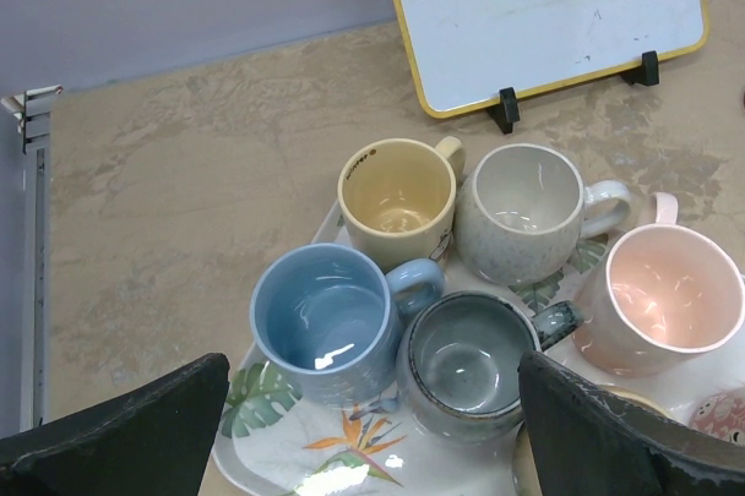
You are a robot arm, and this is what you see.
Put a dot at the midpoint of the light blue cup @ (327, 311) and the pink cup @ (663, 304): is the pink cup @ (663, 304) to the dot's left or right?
right
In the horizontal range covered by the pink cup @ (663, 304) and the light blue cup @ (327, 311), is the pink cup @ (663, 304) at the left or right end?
right
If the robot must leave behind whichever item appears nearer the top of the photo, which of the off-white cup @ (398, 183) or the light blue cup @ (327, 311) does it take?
the light blue cup
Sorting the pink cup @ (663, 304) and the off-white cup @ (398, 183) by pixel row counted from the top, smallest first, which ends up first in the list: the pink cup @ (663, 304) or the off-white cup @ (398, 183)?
the off-white cup
